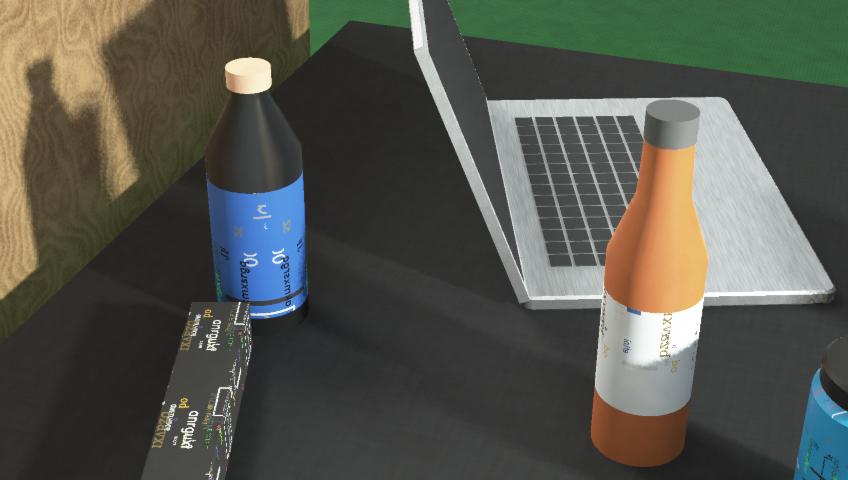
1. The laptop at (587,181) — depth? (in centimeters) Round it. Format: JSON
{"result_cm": 114}
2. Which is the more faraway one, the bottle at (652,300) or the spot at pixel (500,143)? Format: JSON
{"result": "spot at pixel (500,143)"}
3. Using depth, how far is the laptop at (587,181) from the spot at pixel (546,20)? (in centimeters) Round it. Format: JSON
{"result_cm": 212}
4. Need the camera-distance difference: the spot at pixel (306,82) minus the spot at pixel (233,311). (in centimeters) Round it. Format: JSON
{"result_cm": 43}
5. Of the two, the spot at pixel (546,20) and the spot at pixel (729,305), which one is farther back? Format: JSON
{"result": "spot at pixel (546,20)"}
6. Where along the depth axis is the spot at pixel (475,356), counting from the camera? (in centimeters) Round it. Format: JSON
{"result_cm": 95}
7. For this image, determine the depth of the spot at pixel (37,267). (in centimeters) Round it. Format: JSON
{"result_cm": 108}
